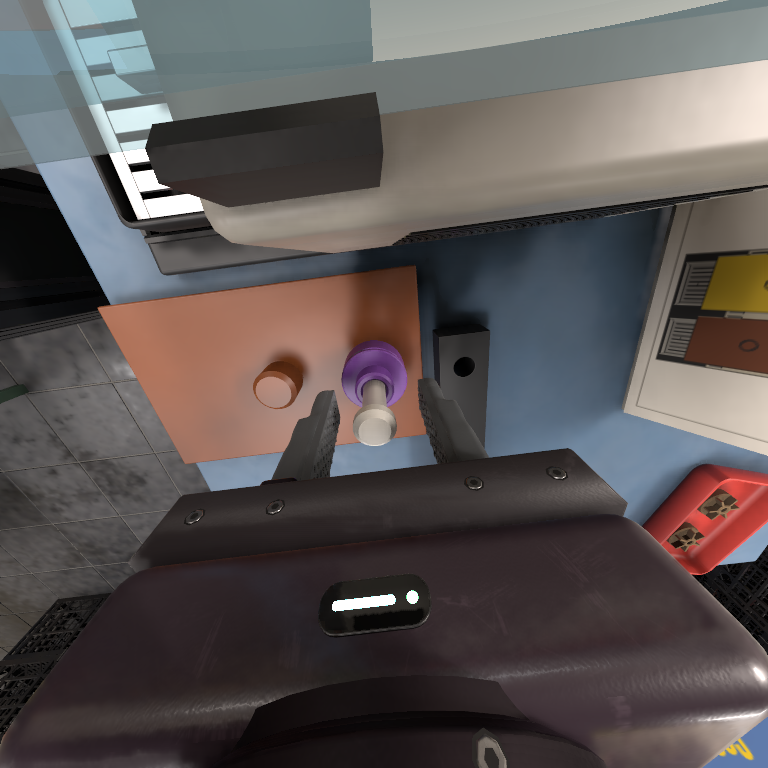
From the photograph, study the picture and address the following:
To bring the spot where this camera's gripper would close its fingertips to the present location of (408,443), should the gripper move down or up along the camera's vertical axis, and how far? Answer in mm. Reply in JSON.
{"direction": "down", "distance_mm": 46}

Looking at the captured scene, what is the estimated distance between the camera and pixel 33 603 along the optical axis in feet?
5.07

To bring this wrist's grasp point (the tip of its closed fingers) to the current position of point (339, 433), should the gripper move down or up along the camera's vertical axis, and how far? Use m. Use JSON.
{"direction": "down", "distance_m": 0.033}

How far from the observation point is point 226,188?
0.114ft

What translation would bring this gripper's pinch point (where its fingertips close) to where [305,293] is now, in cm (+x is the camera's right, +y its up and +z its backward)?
(-4.9, 6.9, -1.7)

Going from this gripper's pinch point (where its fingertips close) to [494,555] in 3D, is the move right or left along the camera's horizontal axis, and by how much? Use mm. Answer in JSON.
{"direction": "right", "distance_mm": 24}

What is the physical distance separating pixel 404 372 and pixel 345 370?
1.55 inches

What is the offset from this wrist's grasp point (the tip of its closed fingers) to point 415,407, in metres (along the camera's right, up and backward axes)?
(0.029, -0.010, -0.058)

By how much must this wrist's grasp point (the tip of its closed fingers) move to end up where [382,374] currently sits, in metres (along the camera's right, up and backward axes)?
(0.003, 0.015, -0.003)

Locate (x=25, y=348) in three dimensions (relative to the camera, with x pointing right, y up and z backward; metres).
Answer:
(-1.235, 0.122, -0.933)

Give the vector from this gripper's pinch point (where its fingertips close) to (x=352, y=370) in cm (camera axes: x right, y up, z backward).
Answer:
(-1.7, 1.8, -1.6)

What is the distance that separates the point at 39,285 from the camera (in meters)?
0.29

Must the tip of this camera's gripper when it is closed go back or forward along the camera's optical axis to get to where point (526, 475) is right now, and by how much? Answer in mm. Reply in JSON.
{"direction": "back", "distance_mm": 95}

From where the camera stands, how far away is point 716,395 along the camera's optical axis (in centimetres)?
18.8

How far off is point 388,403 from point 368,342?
0.149 ft

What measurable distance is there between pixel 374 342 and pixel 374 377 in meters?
0.04

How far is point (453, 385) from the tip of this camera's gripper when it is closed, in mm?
69

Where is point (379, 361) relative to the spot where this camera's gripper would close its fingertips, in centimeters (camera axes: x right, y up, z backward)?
(0.1, 2.4, -1.4)

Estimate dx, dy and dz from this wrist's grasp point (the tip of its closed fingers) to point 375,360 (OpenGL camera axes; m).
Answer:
(-0.002, 0.024, -0.014)

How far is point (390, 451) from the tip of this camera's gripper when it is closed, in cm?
10.7
